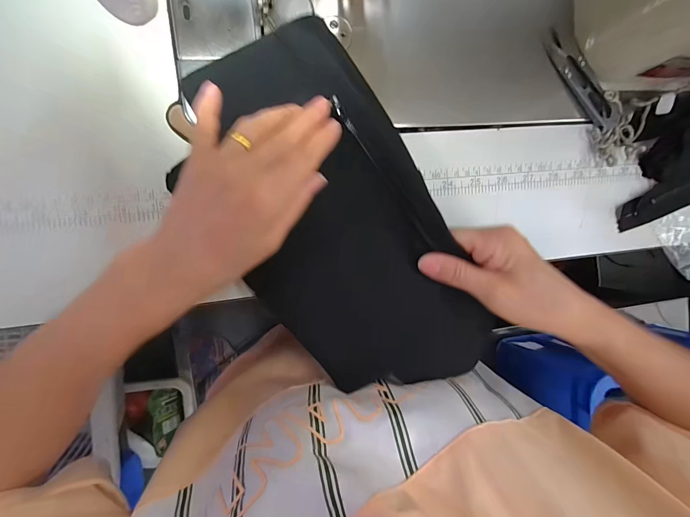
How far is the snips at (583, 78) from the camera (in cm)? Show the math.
Opposite edges: (548, 32), (610, 127)
Actual size ≈ 10.0 cm
Size in the image = sqrt((610 - 548)^2 + (127 - 32)^2) = 113 px
Focal length ≈ 320 px
Depth = focal length * actual size / size in the image = 320 * 10.0 / 113 = 28.3 cm
